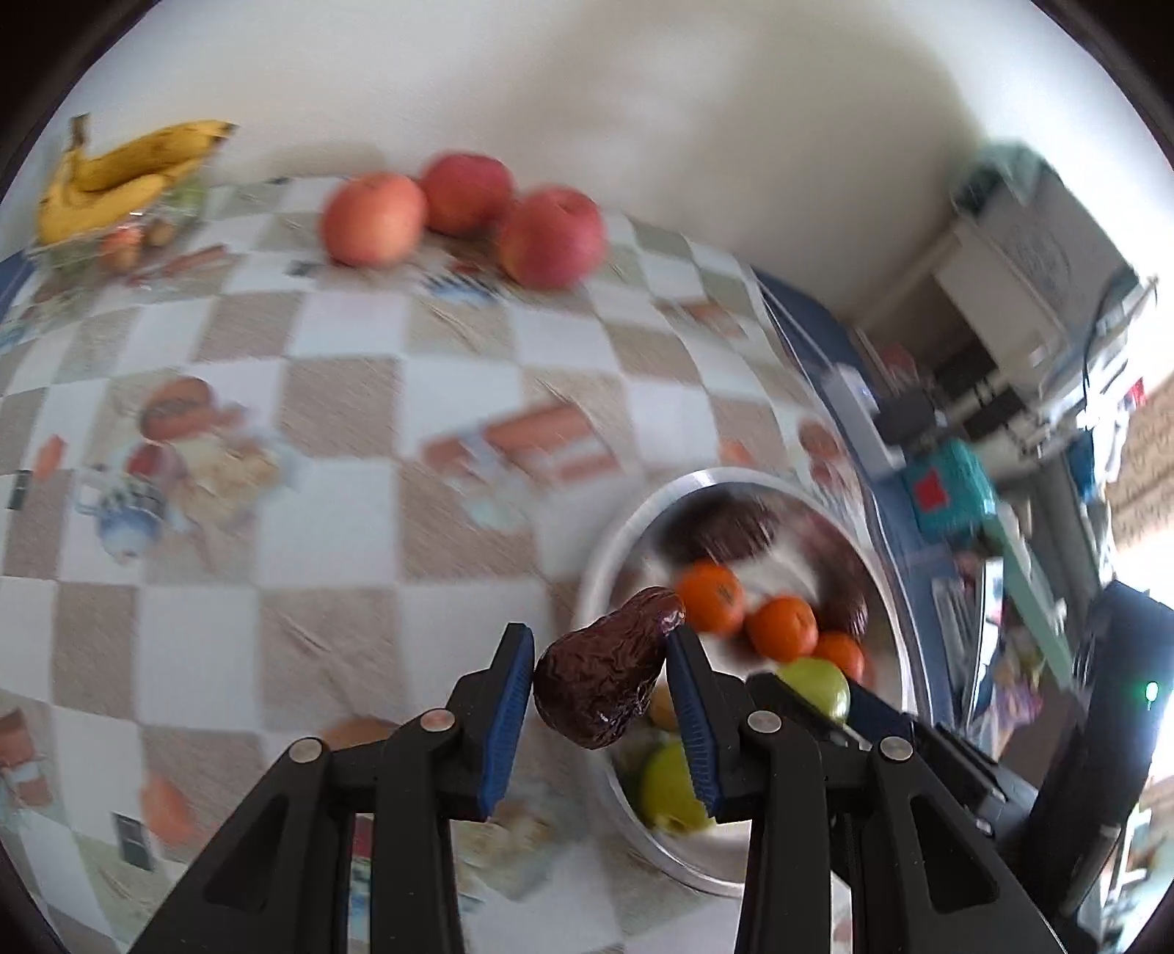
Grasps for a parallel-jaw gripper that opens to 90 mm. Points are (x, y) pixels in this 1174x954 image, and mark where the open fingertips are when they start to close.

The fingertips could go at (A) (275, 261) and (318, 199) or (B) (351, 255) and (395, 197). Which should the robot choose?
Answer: B

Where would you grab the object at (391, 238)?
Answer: [[309, 223], [434, 225]]

